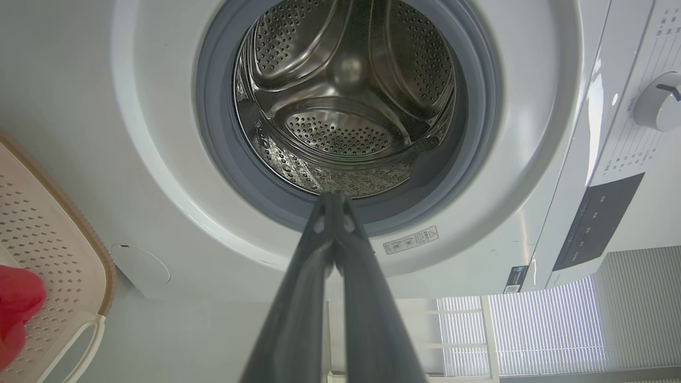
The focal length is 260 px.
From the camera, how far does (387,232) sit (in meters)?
0.389

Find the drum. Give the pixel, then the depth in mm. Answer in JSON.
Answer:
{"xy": [346, 100], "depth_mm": 672}

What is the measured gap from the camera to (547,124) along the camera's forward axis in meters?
0.279

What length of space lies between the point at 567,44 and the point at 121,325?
794 millimetres

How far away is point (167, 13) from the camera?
0.258m

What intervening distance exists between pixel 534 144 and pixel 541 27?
0.122m

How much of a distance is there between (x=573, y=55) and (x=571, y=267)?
1.061 ft

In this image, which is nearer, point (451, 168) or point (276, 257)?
point (451, 168)

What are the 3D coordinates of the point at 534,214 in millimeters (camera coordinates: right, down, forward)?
(252, 38, 333)

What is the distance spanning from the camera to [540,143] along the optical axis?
0.290 metres

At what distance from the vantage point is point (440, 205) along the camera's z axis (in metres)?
0.355

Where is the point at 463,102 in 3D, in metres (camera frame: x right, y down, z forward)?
(0.137, -0.090, 0.285)

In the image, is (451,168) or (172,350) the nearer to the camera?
(451,168)

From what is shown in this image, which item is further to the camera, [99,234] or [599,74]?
[99,234]

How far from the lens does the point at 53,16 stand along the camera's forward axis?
0.810ft

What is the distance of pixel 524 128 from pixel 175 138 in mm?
421

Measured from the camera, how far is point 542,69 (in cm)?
25.5

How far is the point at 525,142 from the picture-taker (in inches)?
11.64
